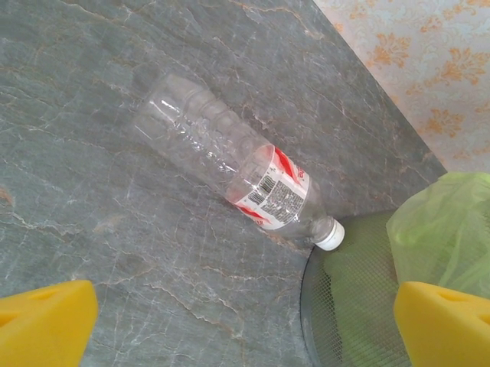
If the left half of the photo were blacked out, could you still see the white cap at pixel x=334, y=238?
yes
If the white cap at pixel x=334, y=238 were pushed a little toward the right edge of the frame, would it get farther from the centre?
yes
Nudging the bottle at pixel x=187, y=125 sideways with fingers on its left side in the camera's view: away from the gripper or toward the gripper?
toward the gripper
